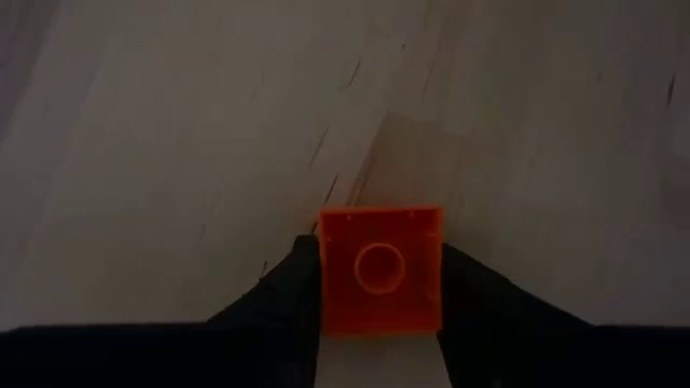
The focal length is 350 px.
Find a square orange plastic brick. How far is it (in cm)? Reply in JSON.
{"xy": [380, 243], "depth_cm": 9.0}
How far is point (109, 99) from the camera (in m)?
0.111
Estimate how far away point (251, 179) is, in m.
0.111
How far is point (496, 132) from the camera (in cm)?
11.3
